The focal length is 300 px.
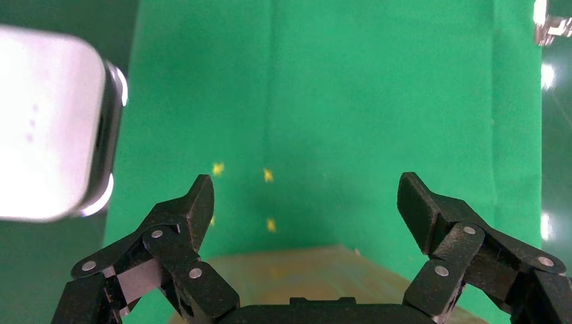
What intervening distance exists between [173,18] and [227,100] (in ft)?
0.425

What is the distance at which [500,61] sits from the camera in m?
0.406

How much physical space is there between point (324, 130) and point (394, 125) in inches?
3.66

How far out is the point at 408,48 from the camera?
1.306 feet

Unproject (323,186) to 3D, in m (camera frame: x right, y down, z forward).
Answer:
(0.045, 0.027, 0.372)

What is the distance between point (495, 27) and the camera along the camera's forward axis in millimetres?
412

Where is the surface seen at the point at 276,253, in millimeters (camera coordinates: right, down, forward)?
(-13, 106, 353)

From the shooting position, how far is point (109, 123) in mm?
358

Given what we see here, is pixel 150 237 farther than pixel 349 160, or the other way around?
pixel 349 160

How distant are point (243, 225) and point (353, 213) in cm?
13.9

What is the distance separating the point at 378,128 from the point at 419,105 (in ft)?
0.215

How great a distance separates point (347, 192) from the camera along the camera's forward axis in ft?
1.226

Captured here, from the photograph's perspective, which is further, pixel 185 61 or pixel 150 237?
pixel 185 61

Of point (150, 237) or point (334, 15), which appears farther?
point (334, 15)

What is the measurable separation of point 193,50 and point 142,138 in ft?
0.422

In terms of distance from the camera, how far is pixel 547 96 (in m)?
0.401

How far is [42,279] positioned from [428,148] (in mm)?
503

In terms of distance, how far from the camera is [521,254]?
0.092 m

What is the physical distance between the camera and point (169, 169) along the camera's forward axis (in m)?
0.363

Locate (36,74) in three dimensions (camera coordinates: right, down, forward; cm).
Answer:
(-28.7, -10.4, 33.3)

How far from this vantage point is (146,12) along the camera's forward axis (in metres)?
0.379
